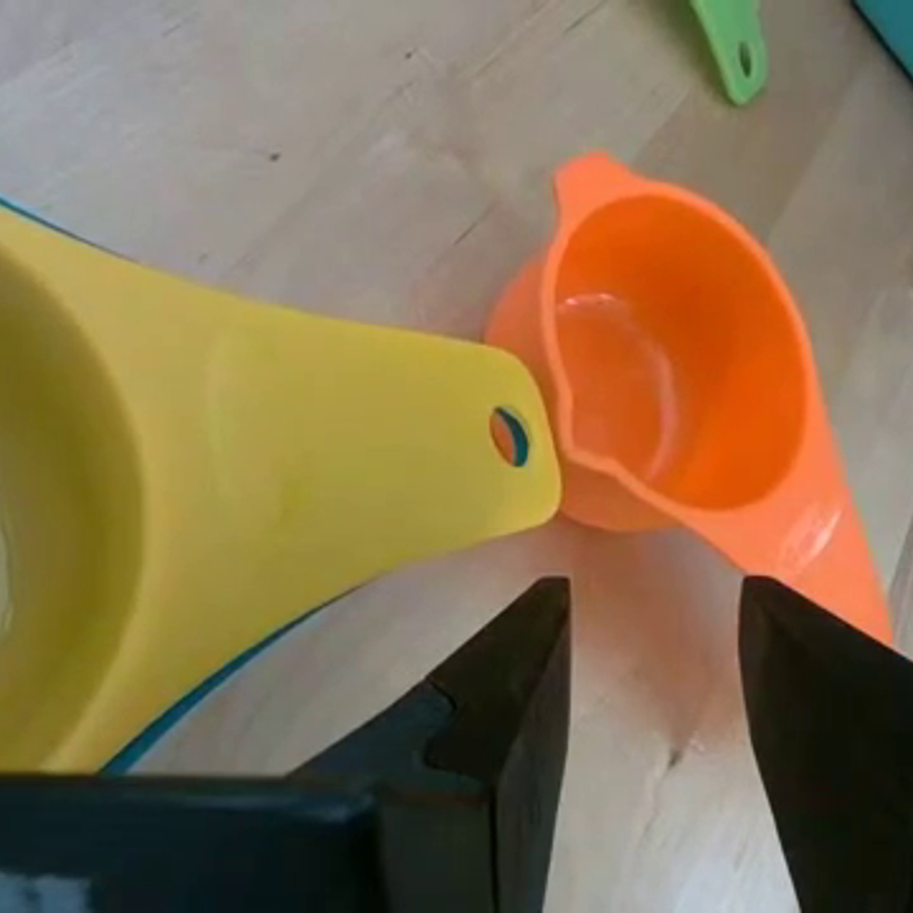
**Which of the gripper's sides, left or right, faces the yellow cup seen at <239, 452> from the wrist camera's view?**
left

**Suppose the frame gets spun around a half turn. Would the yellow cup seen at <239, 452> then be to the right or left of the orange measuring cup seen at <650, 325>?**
right

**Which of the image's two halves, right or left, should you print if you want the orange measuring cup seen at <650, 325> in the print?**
right

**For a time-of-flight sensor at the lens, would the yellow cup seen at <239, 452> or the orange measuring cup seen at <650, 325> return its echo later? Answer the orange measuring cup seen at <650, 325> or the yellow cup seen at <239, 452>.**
the orange measuring cup

